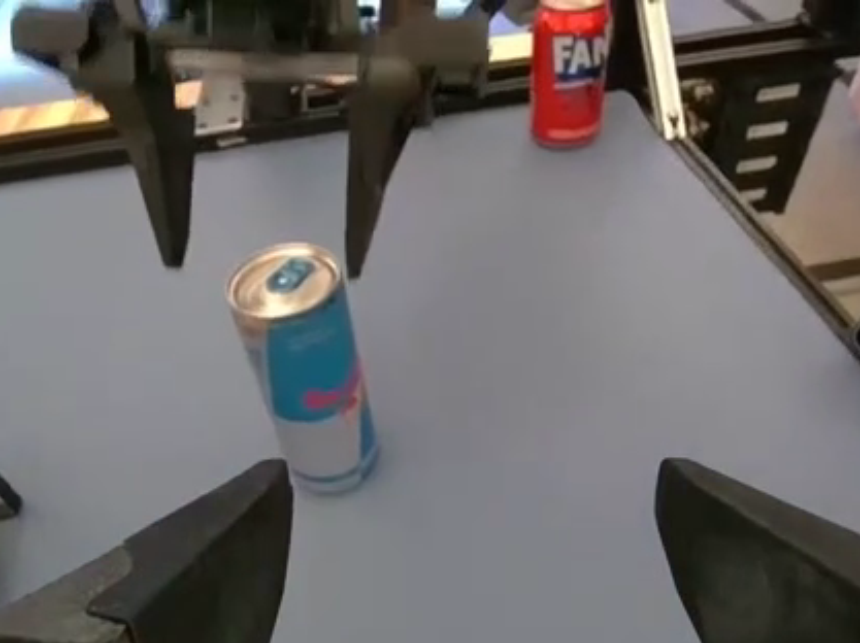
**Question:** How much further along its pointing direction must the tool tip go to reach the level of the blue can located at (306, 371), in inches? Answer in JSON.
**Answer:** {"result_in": 8.0}

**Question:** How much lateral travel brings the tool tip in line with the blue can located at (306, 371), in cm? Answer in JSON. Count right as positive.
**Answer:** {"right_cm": -6.1}

